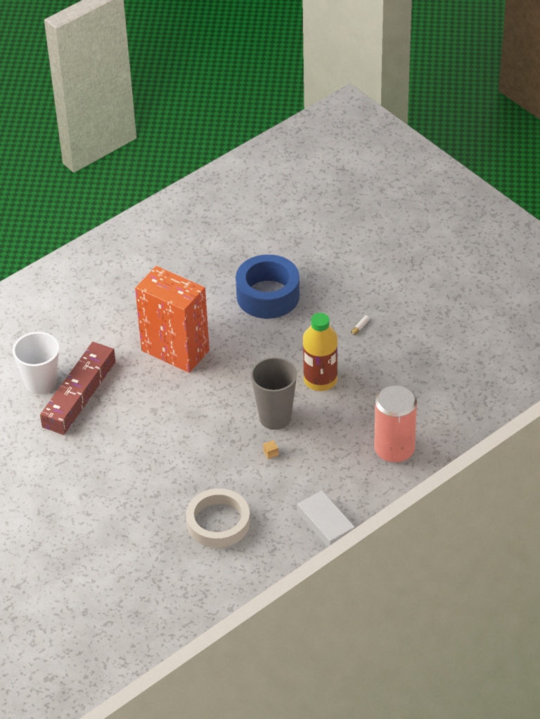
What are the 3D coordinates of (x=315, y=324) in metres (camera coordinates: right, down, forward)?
(0.074, -0.058, 3.355)

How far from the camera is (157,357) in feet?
11.496

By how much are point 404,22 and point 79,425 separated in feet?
4.870

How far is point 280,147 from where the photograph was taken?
12.693 feet

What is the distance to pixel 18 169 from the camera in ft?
16.625

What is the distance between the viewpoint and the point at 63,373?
3489 mm

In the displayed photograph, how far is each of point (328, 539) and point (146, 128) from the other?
2.173 metres

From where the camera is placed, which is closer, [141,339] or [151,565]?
[151,565]

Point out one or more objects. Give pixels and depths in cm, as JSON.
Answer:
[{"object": "battery", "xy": [360, 325], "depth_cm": 353.6}, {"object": "cup", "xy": [274, 391], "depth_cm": 330.6}]

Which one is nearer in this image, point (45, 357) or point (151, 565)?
point (151, 565)

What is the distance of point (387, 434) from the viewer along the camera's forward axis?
3.287 m

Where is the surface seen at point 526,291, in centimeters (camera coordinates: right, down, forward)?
(45.0, -11.9, 359.6)

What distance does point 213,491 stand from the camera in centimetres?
327.6

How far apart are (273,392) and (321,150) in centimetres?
71.6

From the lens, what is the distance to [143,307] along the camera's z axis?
11.256ft

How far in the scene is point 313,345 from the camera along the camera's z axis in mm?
3374

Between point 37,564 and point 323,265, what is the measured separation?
80.1 cm
